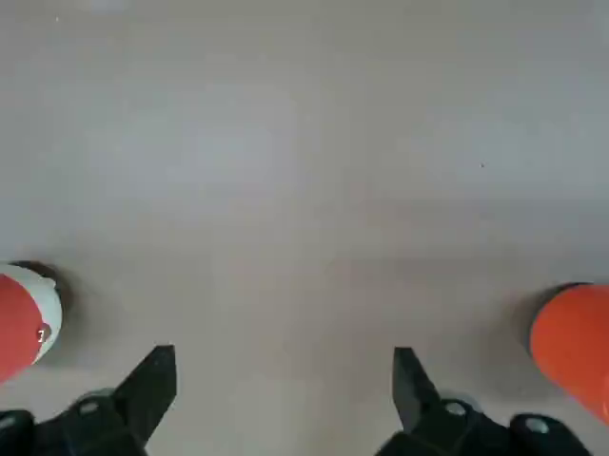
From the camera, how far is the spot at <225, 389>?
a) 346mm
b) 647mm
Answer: b
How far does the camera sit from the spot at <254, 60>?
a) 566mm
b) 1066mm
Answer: a
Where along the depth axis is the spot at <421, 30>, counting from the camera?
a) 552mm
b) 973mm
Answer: a
